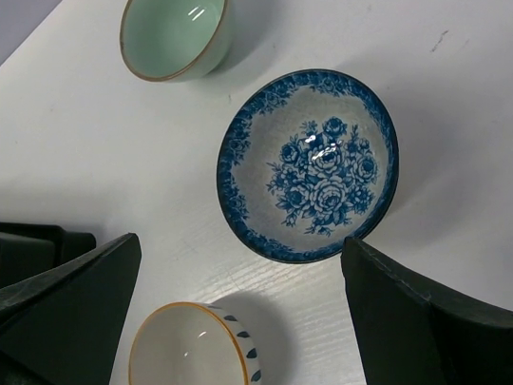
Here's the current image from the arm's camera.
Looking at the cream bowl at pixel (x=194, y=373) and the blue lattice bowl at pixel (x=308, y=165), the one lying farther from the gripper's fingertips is the cream bowl.
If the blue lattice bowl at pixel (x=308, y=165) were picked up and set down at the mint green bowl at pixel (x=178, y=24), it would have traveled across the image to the left.
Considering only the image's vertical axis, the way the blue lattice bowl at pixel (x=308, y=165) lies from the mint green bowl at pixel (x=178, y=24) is down.
